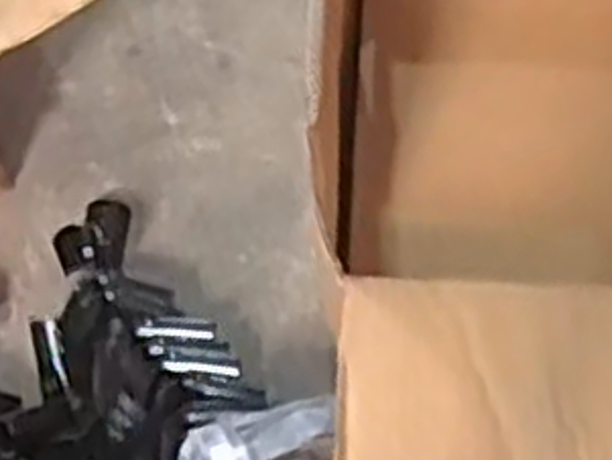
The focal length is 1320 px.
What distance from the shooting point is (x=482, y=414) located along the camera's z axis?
689mm

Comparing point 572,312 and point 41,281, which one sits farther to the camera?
point 41,281

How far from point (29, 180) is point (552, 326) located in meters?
0.42

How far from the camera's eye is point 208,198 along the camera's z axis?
0.94 meters

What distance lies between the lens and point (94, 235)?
2.966 ft

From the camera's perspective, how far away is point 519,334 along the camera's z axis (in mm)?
714

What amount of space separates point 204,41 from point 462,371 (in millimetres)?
402

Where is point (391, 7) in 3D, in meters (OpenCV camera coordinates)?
(0.063, -0.165, 0.966)

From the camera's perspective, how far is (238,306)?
0.89 metres

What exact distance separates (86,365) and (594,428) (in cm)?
33.4

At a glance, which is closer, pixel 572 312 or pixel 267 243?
pixel 572 312

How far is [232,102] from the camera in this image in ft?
3.19

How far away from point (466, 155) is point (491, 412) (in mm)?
228

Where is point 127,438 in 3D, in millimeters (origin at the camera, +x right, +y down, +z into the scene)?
(-108, 125, 821)

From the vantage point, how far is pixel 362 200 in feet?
2.85

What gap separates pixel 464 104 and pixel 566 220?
110mm

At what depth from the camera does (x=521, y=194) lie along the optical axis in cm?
84.9

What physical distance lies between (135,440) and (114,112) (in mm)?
261

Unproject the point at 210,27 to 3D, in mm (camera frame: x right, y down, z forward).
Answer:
(-73, -155, 1006)

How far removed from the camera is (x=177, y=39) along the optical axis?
1.00 m
